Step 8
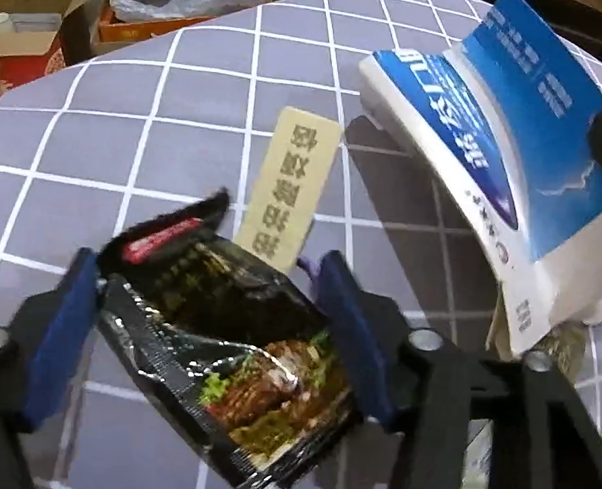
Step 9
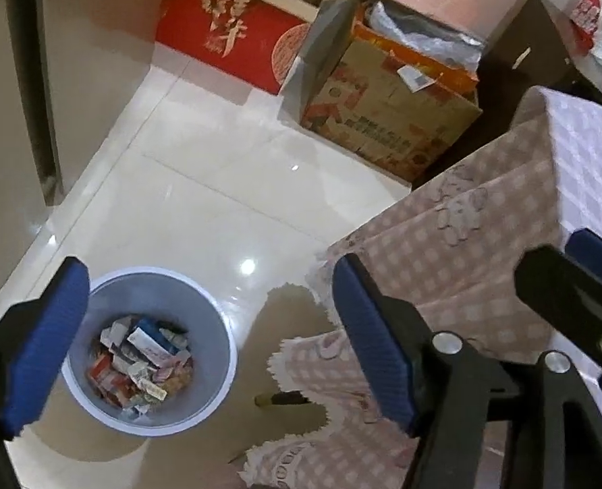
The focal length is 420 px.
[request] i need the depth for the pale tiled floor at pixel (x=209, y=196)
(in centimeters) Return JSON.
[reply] {"value_cm": 93.5}
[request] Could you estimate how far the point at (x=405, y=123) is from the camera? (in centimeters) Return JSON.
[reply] {"value_cm": 103.2}
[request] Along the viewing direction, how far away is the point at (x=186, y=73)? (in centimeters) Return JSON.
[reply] {"value_cm": 104.6}
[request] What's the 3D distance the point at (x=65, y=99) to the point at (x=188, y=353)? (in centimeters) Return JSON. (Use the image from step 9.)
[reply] {"value_cm": 48.3}
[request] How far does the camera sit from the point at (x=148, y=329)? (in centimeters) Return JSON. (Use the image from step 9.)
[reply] {"value_cm": 69.5}
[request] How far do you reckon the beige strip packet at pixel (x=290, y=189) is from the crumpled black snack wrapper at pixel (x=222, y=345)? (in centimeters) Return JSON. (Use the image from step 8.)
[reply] {"value_cm": 4.9}
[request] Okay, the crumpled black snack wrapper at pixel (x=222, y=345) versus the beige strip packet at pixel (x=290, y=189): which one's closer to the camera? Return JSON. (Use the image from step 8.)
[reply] {"value": "crumpled black snack wrapper"}
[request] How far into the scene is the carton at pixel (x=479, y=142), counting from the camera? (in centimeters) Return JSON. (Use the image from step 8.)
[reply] {"value_cm": 12.9}
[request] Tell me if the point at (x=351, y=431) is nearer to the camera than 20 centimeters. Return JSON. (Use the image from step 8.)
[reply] {"value": true}
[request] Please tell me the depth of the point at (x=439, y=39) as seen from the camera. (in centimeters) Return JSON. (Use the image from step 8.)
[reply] {"value_cm": 21.2}
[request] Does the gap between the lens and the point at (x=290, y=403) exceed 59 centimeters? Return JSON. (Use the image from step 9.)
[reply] {"value": true}
